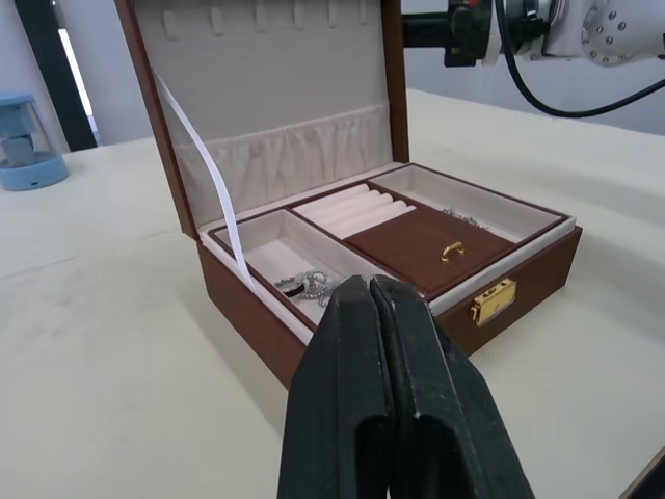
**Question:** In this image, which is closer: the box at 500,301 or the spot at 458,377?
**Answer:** The spot at 458,377

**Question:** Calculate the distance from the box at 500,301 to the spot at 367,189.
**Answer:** 6.5 in

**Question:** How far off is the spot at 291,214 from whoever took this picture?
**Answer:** 13.0 in

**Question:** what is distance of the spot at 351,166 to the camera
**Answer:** 15.3 in

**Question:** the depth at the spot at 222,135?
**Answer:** 12.1 in

